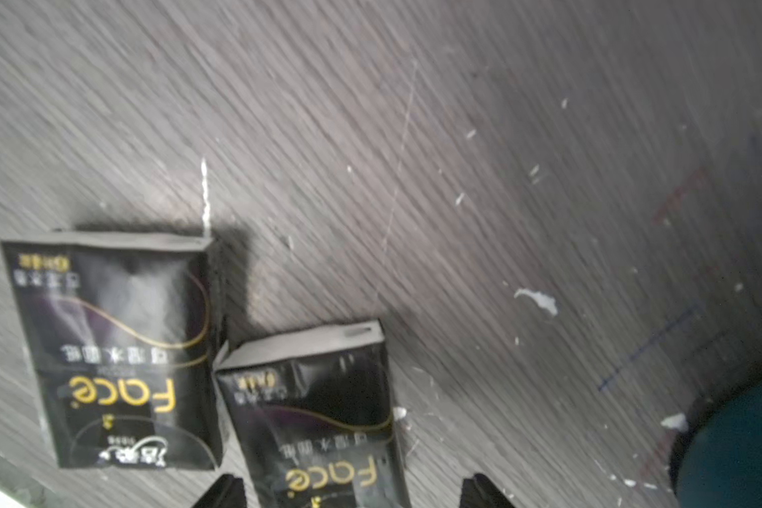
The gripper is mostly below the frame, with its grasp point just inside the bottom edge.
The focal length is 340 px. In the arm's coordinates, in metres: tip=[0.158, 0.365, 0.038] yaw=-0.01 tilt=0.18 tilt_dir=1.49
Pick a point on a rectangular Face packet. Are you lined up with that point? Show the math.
Rectangular Face packet: at (120, 314)
Spot straight below the gripper: (362, 482)
Gap right in the image: about -0.058 m
Gap up in the image: about 0.048 m
Image right, in the arm's axes = (cos(yaw), sin(yaw)) = (cos(-0.01), sin(-0.01)) = (1.000, -0.010)
Image up, in the arm's axes = (-sin(yaw), cos(yaw)) = (0.010, 1.000)
Move = gap right * image right + gap up * image up = -0.058 * (1.000, -0.010) + 0.048 * (0.010, 1.000) = (-0.058, 0.049) m
Target = tip + move = (0.158, 0.365) + (-0.058, 0.049) = (0.100, 0.414) m
Distance to move = sqrt((-0.058)^2 + 0.049^2) = 0.076 m
Lined up (within 0.02 m)? 0.076 >= 0.02, so no
